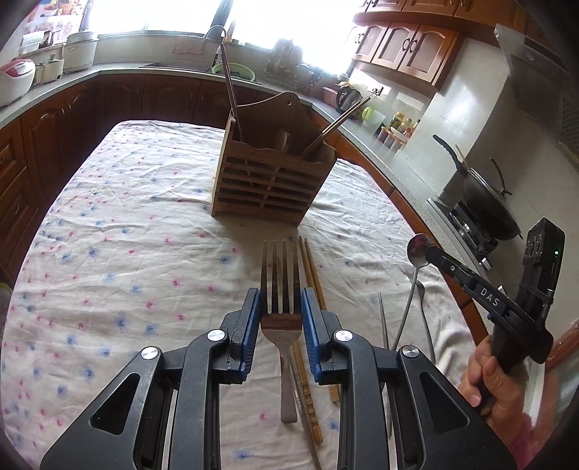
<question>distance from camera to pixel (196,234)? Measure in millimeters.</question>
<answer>274</answer>
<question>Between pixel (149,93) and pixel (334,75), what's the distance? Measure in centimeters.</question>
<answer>157.0</answer>
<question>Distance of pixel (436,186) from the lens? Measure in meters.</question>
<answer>0.796</answer>
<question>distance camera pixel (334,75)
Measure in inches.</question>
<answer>63.5</answer>
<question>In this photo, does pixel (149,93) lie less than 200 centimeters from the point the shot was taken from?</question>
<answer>yes</answer>
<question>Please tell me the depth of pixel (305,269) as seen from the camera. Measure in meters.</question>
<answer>0.299</answer>
